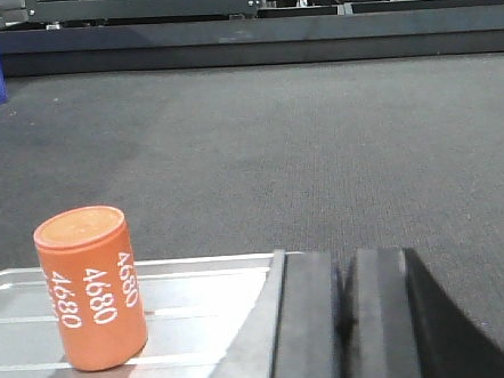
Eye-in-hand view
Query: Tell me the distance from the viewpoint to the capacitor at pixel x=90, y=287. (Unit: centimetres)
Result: 30cm
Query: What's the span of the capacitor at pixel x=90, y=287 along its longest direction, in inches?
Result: 4in
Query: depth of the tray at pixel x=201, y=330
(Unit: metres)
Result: 0.34m
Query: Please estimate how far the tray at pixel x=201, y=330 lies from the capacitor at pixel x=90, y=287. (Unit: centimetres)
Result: 8cm
